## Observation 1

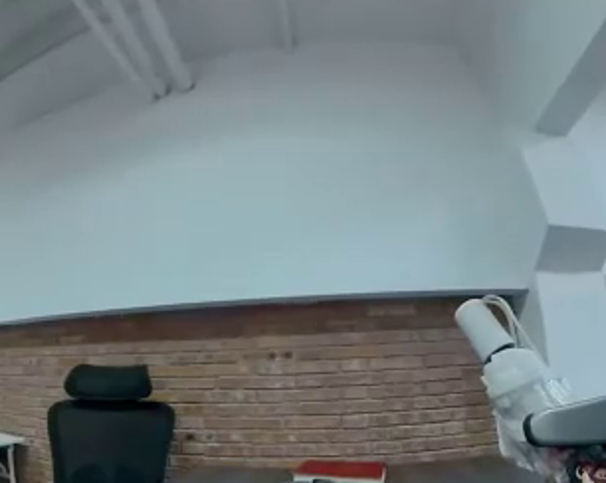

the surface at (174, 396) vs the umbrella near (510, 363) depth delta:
100 centimeters.
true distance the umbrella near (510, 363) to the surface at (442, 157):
147 centimeters.
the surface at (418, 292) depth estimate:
120 centimeters.
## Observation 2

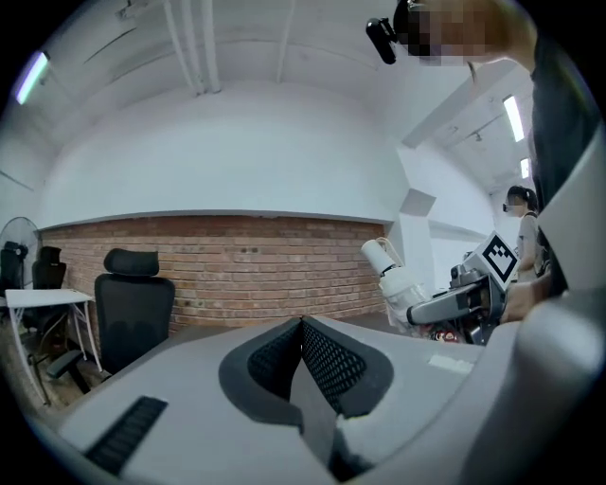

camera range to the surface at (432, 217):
120 centimeters.
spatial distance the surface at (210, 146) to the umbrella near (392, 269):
131 centimeters.
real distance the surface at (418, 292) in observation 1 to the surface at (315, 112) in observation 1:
111 centimeters.
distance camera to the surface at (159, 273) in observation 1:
135 centimeters.
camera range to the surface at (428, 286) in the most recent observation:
99 centimeters.
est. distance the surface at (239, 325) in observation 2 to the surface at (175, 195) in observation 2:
97 centimeters.
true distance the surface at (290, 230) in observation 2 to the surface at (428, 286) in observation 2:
127 centimeters.
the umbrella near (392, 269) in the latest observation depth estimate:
21 centimeters.
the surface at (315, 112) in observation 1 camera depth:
167 centimeters.
